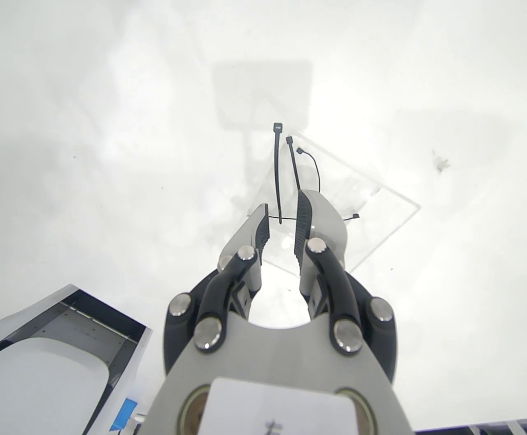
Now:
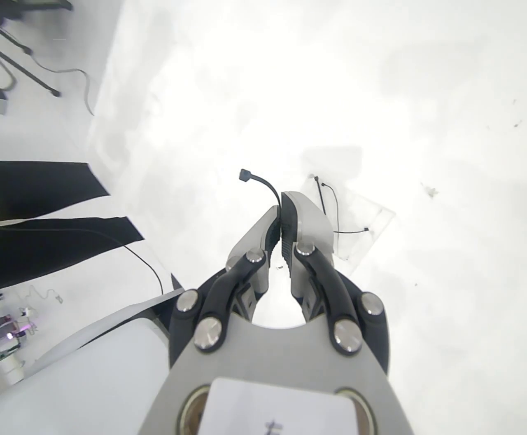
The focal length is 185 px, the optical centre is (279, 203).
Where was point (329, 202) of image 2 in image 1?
[306, 174]
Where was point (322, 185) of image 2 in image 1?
[297, 151]
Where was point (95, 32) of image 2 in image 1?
out of view
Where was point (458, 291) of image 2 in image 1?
[434, 270]
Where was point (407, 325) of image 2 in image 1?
hidden
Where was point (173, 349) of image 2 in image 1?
on the gripper
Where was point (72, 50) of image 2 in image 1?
out of view
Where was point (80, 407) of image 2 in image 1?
out of view
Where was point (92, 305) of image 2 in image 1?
out of view
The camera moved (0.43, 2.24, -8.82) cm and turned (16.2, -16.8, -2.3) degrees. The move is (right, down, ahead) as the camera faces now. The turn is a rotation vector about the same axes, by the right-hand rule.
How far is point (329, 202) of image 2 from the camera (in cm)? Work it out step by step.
Same point in image 1: (306, 174)
Lens distortion: small
Without the rotation = (306, 174) rotated by (-16.2, 16.8, 2.3) degrees = (366, 229)
Disparity in x = 366 − 329 = 37 px
Pixels from centre = 366 − 279 = 87 px
Depth = (focal length × move right − pixels from centre × move ahead) ÷ disparity = (185 × 0.43 − 87 × (-8.82)) ÷ 37 = (79.55 − (-767.34)) ÷ 37 = 846.89 ÷ 37 = 22.9 cm
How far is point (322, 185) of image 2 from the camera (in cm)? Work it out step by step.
Same point in image 1: (297, 151)
Lens distortion: small
Without the rotation = (297, 151) rotated by (-16.2, 16.8, 2.3) degrees = (355, 205)
Disparity in x = 355 − 322 = 33 px
Pixels from centre = 355 − 279 = 76 px
Depth = (focal length × move right − pixels from centre × move ahead) ÷ disparity = (185 × 0.43 − 76 × (-8.82)) ÷ 33 = (79.55 − (-670.32)) ÷ 33 = 749.87 ÷ 33 = 22.7 cm
